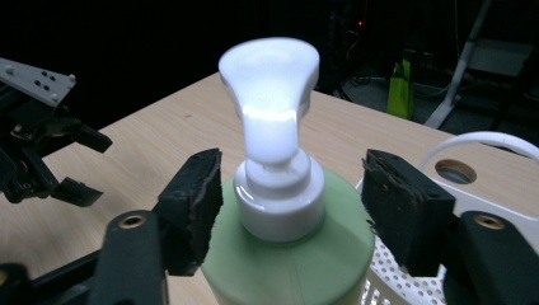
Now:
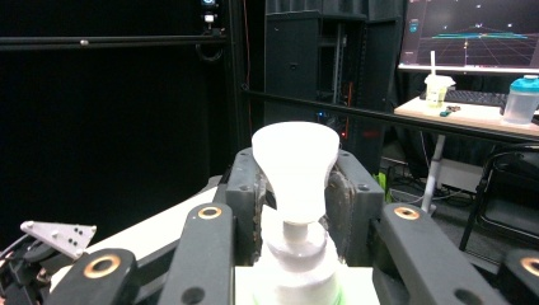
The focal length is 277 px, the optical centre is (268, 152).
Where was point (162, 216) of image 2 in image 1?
[168, 100]
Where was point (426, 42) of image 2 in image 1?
out of view
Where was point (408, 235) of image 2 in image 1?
on the gripper
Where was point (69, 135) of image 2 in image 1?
[47, 28]
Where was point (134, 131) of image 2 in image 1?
[123, 24]
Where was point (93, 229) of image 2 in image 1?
[71, 79]
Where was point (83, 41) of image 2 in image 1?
out of view
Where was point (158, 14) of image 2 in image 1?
out of view
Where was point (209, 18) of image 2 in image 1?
out of view
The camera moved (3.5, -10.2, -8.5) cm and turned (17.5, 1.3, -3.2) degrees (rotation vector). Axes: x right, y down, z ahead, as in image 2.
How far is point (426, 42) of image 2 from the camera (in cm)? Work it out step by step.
In image 1: out of view, so can't triangulate
Depth ≈ 136.5 cm
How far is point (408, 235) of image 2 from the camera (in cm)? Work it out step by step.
In image 1: it moves with the camera, so can't triangulate
Depth ≈ 6.3 cm
